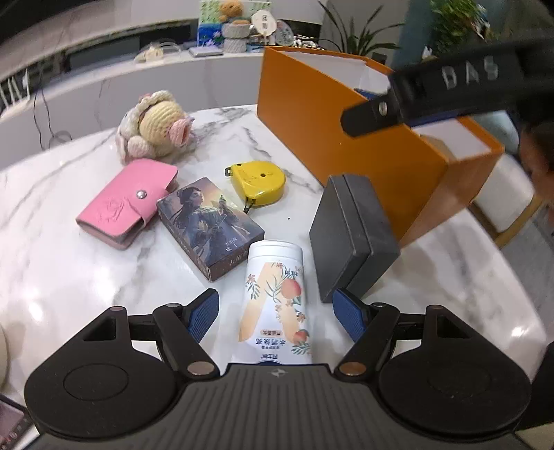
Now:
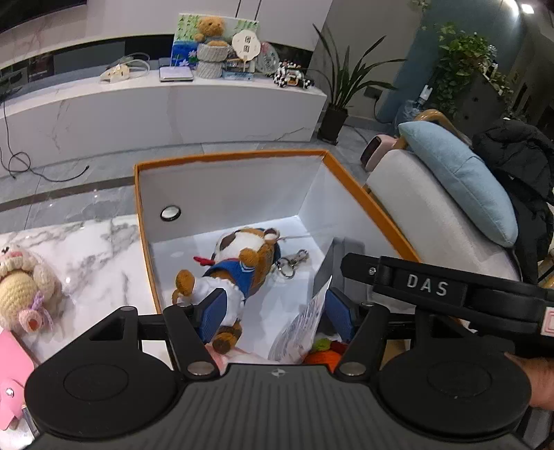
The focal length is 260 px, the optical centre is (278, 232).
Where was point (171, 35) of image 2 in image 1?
[196, 20]
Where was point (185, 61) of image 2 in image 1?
[211, 41]
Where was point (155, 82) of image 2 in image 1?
[189, 58]
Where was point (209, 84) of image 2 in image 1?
[238, 56]
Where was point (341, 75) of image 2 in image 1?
[349, 42]
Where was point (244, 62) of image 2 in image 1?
[265, 37]
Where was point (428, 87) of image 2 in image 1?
[427, 48]
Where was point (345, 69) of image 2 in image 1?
[352, 36]
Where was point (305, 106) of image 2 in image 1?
hidden
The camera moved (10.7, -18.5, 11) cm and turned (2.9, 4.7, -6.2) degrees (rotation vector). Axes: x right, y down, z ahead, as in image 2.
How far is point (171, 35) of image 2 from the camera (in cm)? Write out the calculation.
In image 1: (196, 20)
Lens distortion: too large to triangulate
Depth: about 88.1 cm
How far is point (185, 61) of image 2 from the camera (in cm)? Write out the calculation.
In image 1: (211, 41)
Lens distortion: too large to triangulate
Depth: about 98.2 cm
